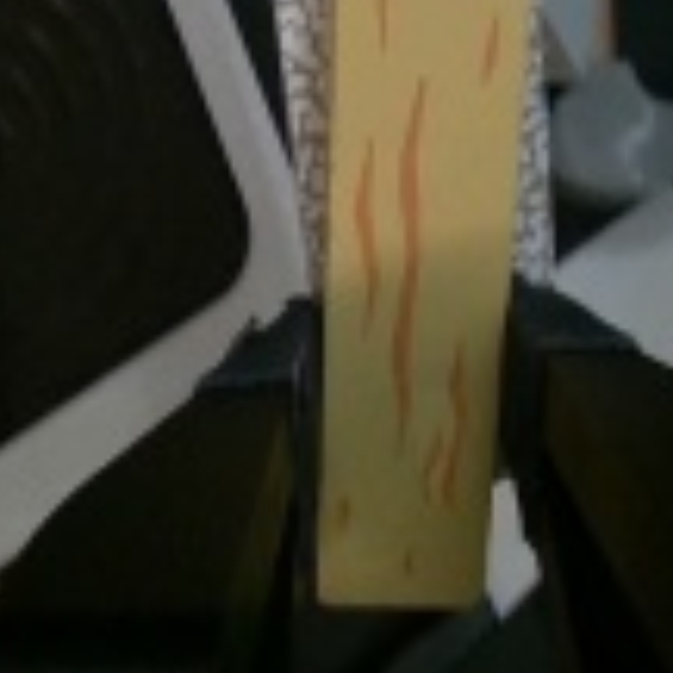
Query: Find the distance between the egg sushi located at (426,252) and the camera.
Result: It's about 125 mm away.
Query: hey which is further back, pixel (227,651) or pixel (140,339)
Result: Pixel (140,339) is the more distant one.
Query: Is pixel (651,526) nearer the camera than pixel (377,21), or is it the reverse?
Result: I'd say pixel (651,526).
